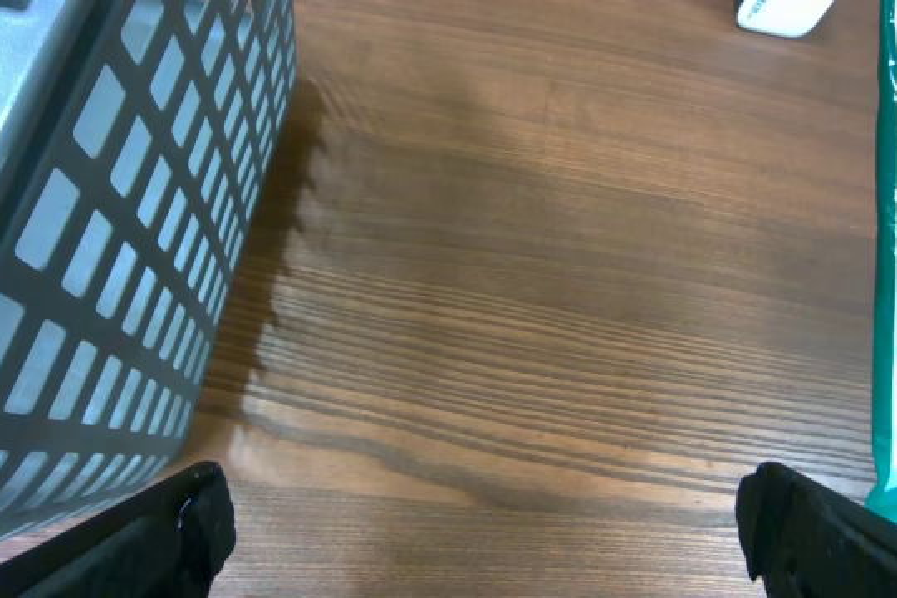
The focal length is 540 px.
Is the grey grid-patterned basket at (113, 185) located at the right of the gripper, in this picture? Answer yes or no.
no

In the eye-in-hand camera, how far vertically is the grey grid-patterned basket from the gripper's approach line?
up 2.6 cm

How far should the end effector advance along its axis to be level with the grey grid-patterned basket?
11.4 cm

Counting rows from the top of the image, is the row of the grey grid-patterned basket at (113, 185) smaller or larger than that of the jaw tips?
smaller

